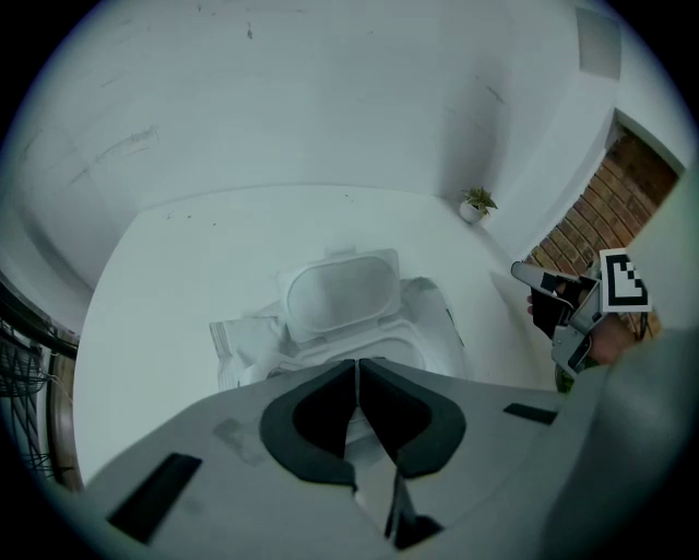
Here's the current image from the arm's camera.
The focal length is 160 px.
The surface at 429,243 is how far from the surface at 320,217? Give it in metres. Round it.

0.18 m

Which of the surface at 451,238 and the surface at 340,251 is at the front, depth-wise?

The surface at 340,251

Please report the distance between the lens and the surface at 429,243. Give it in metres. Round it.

0.25 m

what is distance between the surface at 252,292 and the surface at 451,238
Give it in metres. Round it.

0.33 m

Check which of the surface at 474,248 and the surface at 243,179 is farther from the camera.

The surface at 474,248

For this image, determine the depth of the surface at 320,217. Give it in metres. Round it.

0.23 m

